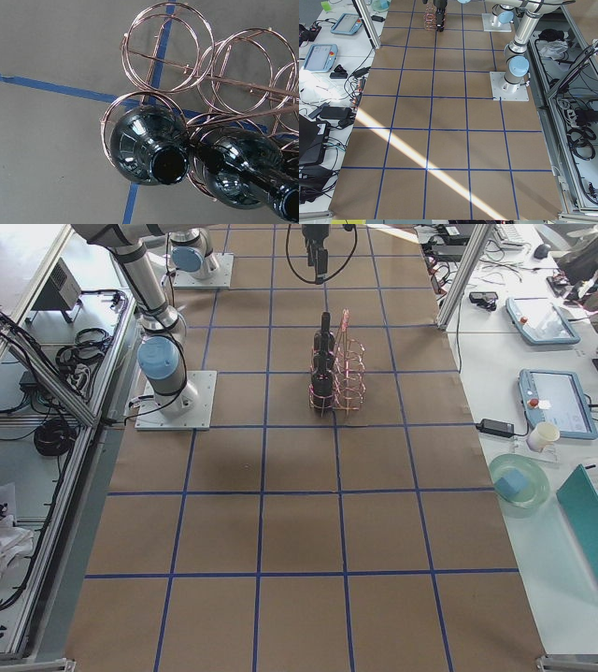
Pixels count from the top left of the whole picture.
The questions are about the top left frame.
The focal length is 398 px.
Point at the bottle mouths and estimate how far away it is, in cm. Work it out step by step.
Location: (170, 166)
Edges: (157, 179), (180, 150)
Size in the image = √((180 − 157)² + (179 − 150)²) = 37 px
True size ≈ 2.4 cm
Depth = focal length × true size / size in the image = 398 × 2.4 / 37 = 25.8 cm
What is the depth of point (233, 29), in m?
0.49
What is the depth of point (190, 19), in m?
0.49
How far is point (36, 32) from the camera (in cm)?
48.3
